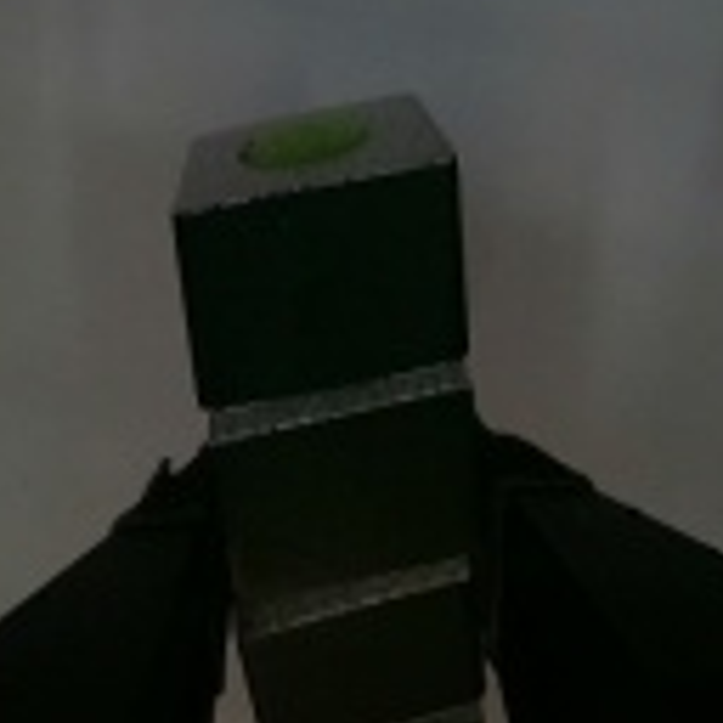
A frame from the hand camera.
How far away from the viewer does the surface at [353, 48] sit?
a) 6.7 cm
b) 10.6 cm
c) 4.3 cm
d) 16.6 cm
d

Taking depth into account, what's the distance between the surface at [87, 240] and the surface at [155, 330]?
a) 1.9 cm
b) 3.2 cm
a

Straight-line distance, the surface at [341, 658] to the surface at [353, 48]?
a) 86.6 cm
b) 8.8 cm
c) 40.4 cm
d) 18.8 cm
b

Which lies at a shorter distance from the camera: the surface at [132, 375] or the surface at [336, 449]?
a) the surface at [336, 449]
b) the surface at [132, 375]
a

Compute the depth of the surface at [87, 240] in camera coordinates.
a) 68.9 cm
b) 27.7 cm
c) 17.5 cm
d) 43.7 cm
c

How far off is the surface at [155, 330] from whoever took this picture?
a) 18.1 cm
b) 10.8 cm
a

Is the surface at [341, 658] or the surface at [177, 48] the nearer one?
a) the surface at [177, 48]
b) the surface at [341, 658]
b

